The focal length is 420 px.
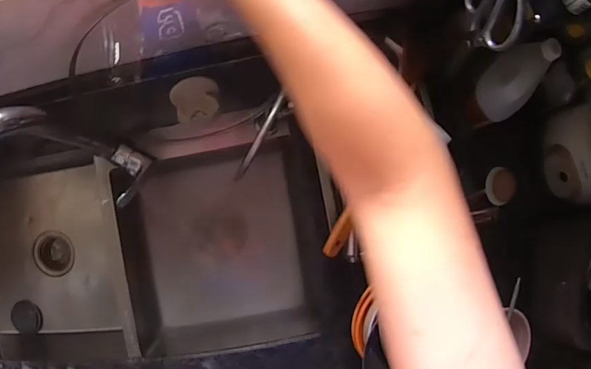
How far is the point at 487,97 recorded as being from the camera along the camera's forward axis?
556mm

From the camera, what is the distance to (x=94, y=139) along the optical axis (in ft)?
1.96

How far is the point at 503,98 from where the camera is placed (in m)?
0.53

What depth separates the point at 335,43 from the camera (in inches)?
10.07

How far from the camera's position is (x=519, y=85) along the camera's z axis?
51.3cm

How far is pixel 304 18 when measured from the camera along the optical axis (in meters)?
0.26
